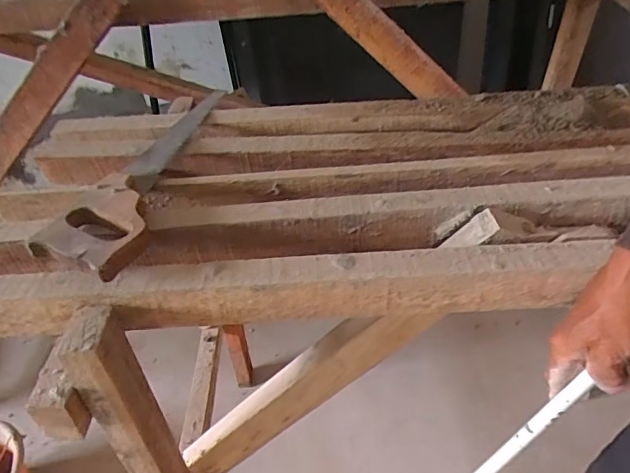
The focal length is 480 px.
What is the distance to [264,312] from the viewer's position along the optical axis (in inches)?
18.58

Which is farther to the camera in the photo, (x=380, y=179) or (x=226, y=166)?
(x=226, y=166)

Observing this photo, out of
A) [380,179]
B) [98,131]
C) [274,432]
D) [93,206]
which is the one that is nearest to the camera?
[93,206]

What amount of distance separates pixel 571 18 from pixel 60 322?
44.07 inches

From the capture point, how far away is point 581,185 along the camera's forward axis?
507 mm

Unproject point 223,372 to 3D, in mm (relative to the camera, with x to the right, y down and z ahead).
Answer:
(-232, 344, 1209)

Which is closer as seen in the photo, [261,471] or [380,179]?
[380,179]

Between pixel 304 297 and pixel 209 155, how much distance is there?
27.2 centimetres

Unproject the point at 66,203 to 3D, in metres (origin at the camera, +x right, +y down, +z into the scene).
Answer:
(-0.306, -0.040, 0.587)

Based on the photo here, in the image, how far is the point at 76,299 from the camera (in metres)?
0.456

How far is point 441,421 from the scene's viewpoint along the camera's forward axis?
1.186 meters

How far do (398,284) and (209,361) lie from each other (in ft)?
2.063

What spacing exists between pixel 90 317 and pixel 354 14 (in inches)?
21.07

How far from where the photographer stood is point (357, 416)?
118.7cm

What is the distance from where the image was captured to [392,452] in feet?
3.755

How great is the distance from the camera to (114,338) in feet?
1.496

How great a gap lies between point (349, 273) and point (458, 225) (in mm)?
140

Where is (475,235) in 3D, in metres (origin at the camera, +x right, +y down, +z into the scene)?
(0.162, -0.001, 0.483)

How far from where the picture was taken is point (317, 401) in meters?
0.604

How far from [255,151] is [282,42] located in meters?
0.397

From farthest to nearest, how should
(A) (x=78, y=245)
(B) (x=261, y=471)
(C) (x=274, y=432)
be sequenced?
1. (B) (x=261, y=471)
2. (C) (x=274, y=432)
3. (A) (x=78, y=245)

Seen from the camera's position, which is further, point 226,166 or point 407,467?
point 407,467

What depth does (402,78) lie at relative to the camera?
744 millimetres
